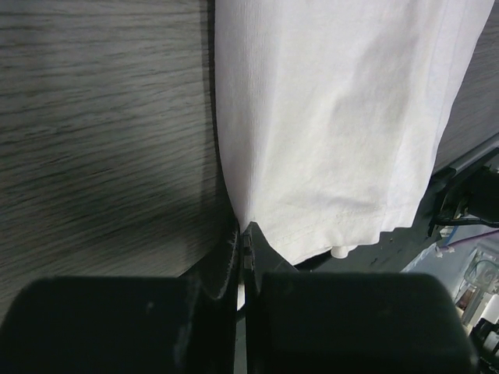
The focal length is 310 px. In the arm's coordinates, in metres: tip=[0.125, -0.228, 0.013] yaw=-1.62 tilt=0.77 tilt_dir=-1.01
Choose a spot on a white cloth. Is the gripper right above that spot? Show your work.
White cloth: pixel (335, 117)
Spot straight below the gripper: (240, 224)
Offset right in the picture ~ 0.060 m
Offset up in the picture ~ 0.045 m
Picture right, in the arm's axes = (cos(yaw), sin(yaw)) = (cos(-1.62), sin(-1.62)) = (-0.049, -0.999)
Picture up, in the arm's axes = (-sin(yaw), cos(yaw)) = (0.999, -0.049)
Move = offset right * picture right + offset up * picture up = 0.060 * (-0.049, -0.999) + 0.045 * (0.999, -0.049) = (0.042, -0.062) m
Goal = tip + move = (0.125, -0.228) + (0.042, -0.062) = (0.167, -0.290) m
Distance to move = sqrt(0.042**2 + (-0.062)**2) = 0.075 m
Lined up (within 0.02 m)? 0.075 >= 0.02, so no
